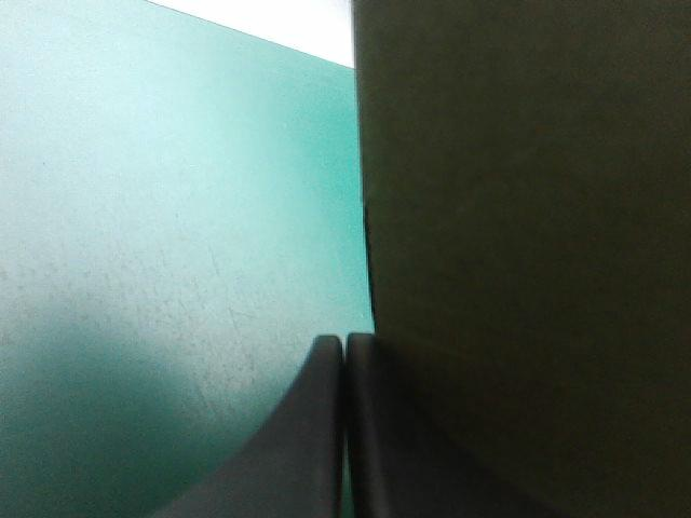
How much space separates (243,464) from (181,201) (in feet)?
1.338

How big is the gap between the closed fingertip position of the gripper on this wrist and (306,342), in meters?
0.366

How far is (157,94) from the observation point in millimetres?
495

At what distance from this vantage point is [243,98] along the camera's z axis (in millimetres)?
594

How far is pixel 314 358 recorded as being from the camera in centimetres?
10.2

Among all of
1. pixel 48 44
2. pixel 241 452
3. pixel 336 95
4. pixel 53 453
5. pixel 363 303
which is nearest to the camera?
pixel 241 452

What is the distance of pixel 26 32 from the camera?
42.0 cm

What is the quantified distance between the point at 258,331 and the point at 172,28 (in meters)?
0.336

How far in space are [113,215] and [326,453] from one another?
1.205 ft

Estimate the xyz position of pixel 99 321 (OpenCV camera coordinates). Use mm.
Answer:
(-157, 58, 351)

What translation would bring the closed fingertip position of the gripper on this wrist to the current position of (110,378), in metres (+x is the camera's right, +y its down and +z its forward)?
(-0.146, 0.060, 0.218)

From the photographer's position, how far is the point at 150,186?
437 millimetres

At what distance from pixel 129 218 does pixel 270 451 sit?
36.8 centimetres

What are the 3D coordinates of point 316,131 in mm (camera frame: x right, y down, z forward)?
(-31, -130, 682)

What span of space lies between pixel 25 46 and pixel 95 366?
0.255 metres

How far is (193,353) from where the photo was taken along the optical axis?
1.281 ft

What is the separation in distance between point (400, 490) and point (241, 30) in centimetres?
67.7

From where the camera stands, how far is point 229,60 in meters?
0.610

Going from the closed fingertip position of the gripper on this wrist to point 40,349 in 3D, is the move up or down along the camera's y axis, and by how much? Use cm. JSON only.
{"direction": "down", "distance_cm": 3.7}

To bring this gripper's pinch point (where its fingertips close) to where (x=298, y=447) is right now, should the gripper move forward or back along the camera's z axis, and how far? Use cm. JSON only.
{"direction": "back", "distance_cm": 4.6}

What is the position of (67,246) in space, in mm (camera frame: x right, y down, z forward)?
(-183, 9, 360)

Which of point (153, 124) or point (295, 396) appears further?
point (153, 124)

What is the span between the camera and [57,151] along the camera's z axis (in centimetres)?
39.0

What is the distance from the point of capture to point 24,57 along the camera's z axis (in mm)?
408

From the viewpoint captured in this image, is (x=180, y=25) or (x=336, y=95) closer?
(x=180, y=25)

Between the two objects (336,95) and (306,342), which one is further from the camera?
(336,95)

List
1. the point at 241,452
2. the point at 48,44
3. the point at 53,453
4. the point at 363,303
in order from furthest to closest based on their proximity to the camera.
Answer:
the point at 363,303 > the point at 48,44 > the point at 53,453 > the point at 241,452
